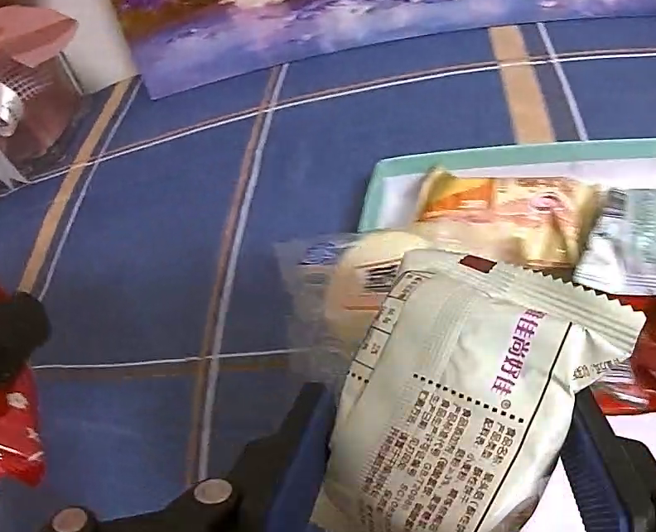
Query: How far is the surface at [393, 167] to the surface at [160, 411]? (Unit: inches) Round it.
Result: 8
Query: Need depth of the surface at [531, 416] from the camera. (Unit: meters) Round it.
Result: 0.09
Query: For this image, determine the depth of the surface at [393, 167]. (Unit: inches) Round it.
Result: 12
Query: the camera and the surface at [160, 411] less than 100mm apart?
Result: No.
